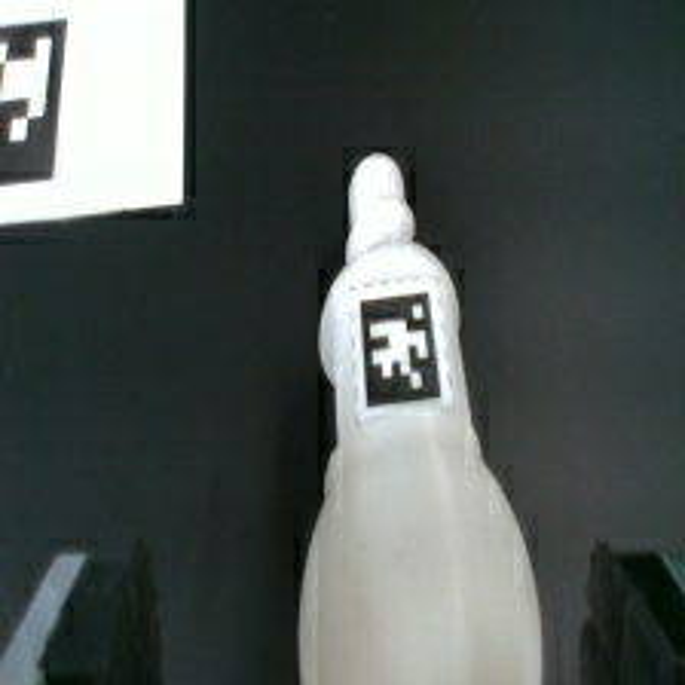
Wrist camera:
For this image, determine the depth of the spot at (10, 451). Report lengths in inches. 6.4
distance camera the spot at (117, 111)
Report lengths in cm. 19.9
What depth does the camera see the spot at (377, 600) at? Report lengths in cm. 10.0
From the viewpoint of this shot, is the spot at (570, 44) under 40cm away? Yes.
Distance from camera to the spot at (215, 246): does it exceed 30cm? No.
